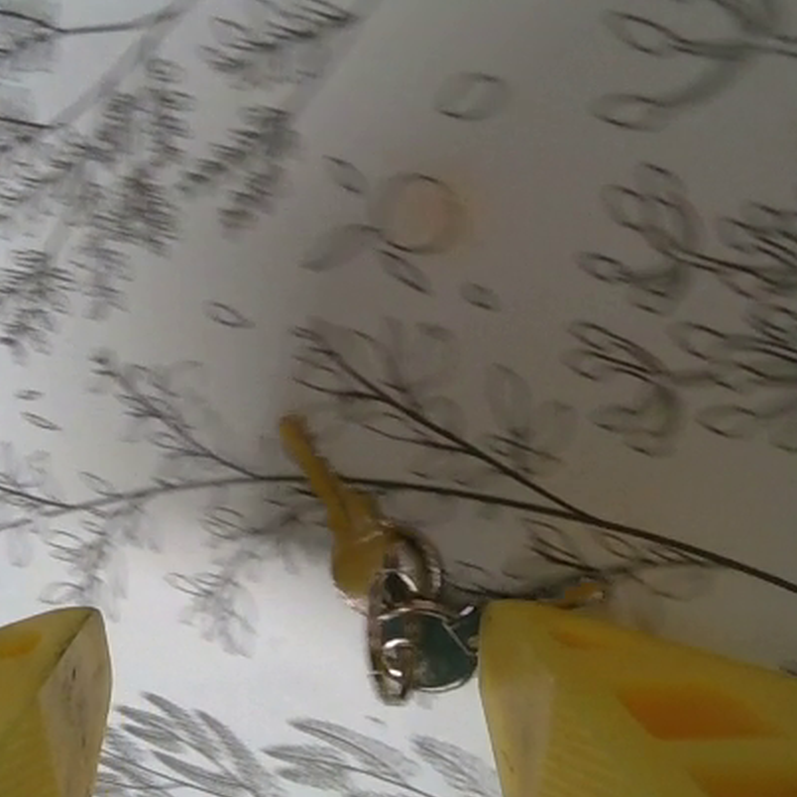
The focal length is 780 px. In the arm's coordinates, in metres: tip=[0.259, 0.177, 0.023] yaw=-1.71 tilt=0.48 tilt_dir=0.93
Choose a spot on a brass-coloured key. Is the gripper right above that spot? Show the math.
Brass-coloured key: at (328, 494)
Where the gripper would land: (330, 591)
Gap right in the image ≈ 0.000 m
Gap up in the image ≈ 0.014 m
Image right, in the arm's axes = (cos(yaw), sin(yaw)) = (cos(-1.71), sin(-1.71)) = (-0.139, -0.990)
Image up, in the arm's axes = (-sin(yaw), cos(yaw)) = (0.990, -0.139)
Move = gap right * image right + gap up * image up = 0.000 * (-0.139, -0.990) + 0.014 * (0.990, -0.139) = (0.014, -0.002) m
New position = tip + move = (0.259, 0.177) + (0.014, -0.002) = (0.273, 0.175) m
Length of the move = sqrt(0.014^2 + (-0.002)^2) = 0.014 m
Lined up (within 0.02 m)? 0.014 < 0.02, so yes
